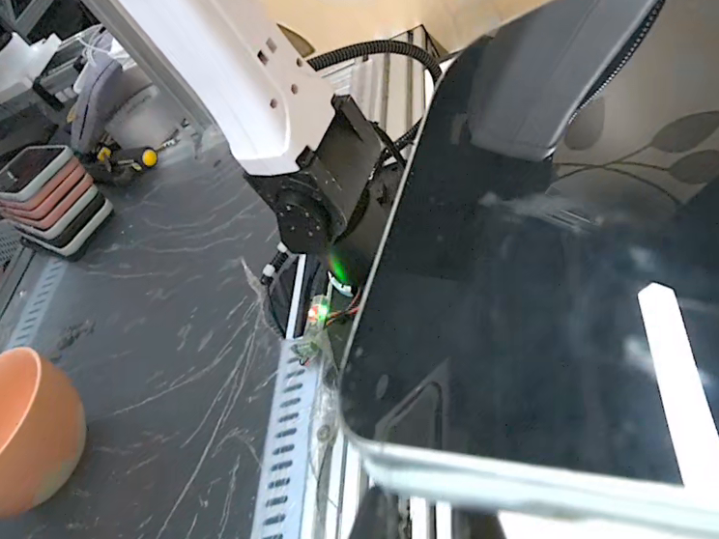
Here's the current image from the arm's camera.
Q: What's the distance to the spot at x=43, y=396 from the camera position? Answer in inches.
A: 21.9
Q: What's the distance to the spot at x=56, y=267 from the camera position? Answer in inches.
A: 32.5
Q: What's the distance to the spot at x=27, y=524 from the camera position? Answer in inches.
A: 23.3
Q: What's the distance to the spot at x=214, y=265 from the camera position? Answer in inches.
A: 26.1
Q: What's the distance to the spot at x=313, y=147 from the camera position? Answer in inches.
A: 16.0
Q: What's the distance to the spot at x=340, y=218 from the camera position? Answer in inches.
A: 17.2
